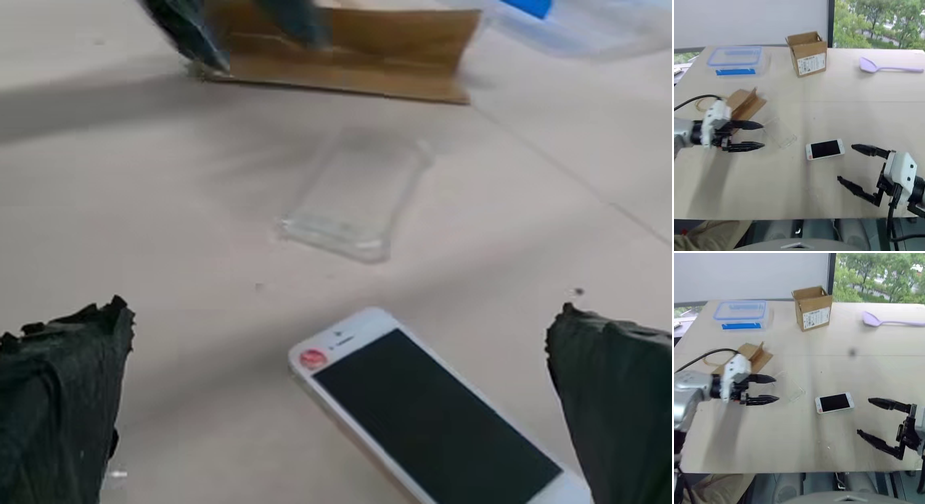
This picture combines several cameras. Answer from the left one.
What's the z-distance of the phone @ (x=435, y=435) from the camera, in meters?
0.24 m
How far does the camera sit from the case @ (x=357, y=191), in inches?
14 in
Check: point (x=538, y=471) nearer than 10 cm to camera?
nope
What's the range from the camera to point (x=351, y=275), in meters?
0.31 m
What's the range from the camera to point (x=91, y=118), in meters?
0.38 m
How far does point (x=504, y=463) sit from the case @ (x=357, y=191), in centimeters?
17 cm
